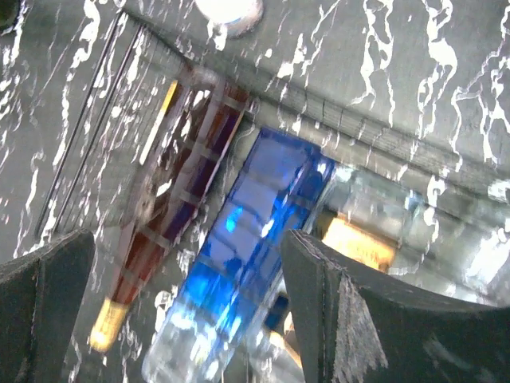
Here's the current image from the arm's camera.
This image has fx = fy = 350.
* **the dark bottle at (205,101) horizontal side vs hand:** right
* **the blue bottle at (220,307) offset from fingertips along pointing direction (cm):** 4.3
* **forward end effector travel left to the dark bottle at (205,101) (cm):** 17.9
* **the blue bottle at (220,307) sideways distance from gripper (cm; count right as positive):** +2.2
